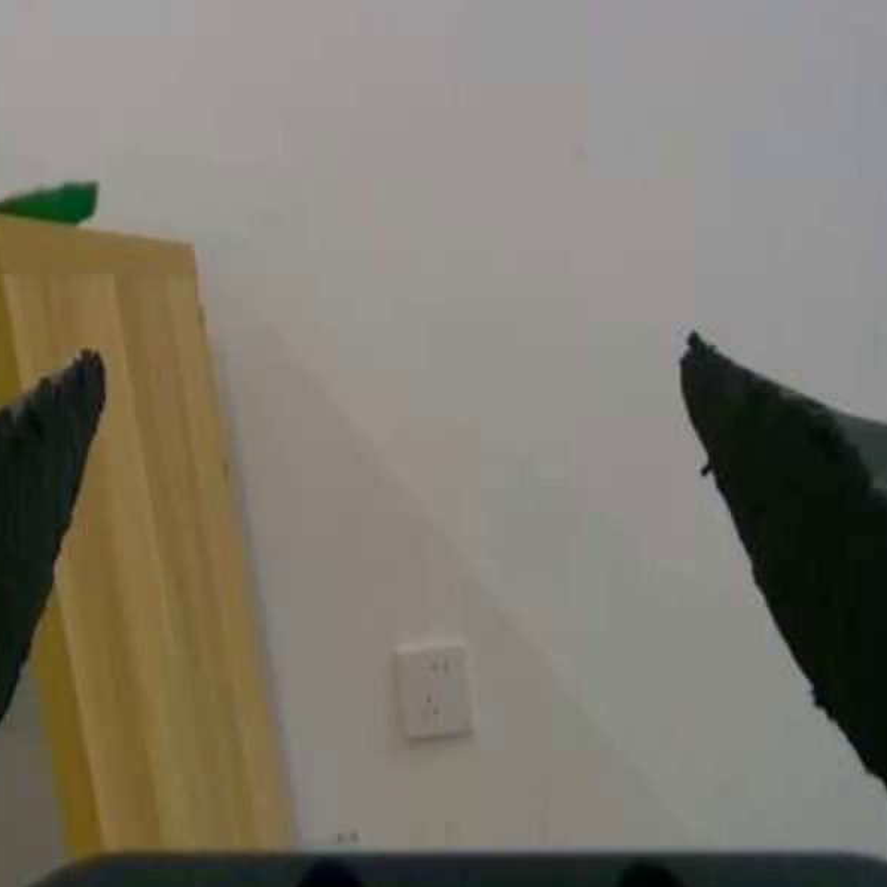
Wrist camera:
gripper aperture needed for the wall socket located at [435, 668]?
a) 3.4 in
b) 4.9 in
a)
